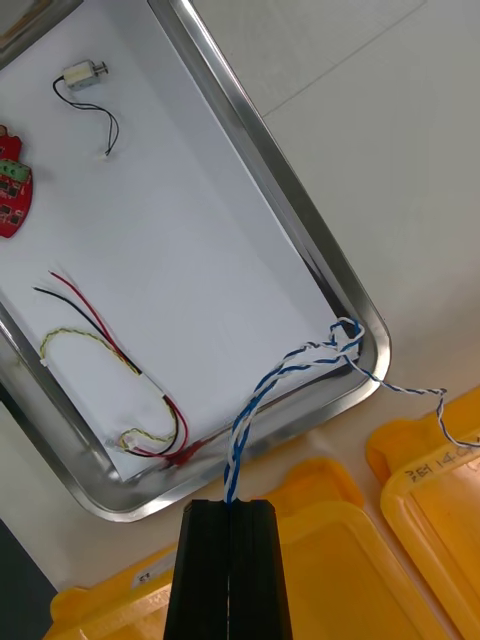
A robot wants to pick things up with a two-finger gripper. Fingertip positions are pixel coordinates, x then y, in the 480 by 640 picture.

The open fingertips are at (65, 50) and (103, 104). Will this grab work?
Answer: Yes

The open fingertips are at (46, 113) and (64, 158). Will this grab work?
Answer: No

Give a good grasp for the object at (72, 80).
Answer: [[77, 52], [96, 100]]

